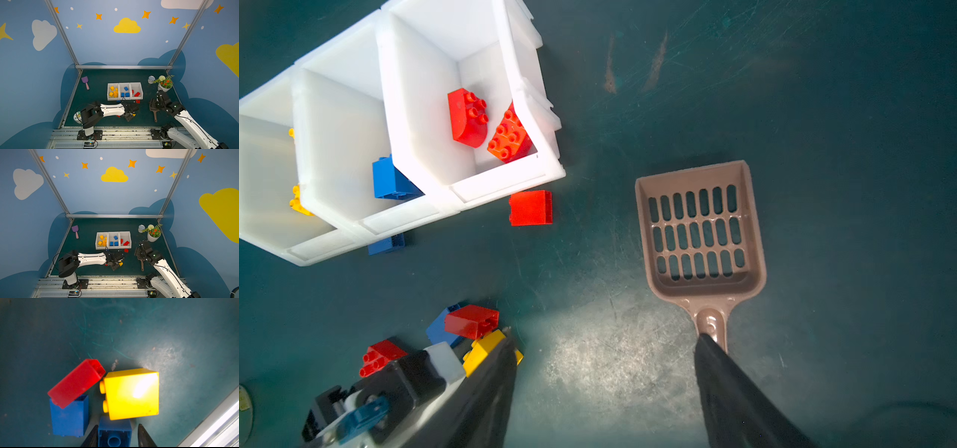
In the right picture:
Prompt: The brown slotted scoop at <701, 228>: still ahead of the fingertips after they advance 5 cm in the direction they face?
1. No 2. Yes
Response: 2

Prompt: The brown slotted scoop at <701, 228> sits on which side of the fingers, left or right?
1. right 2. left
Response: 1

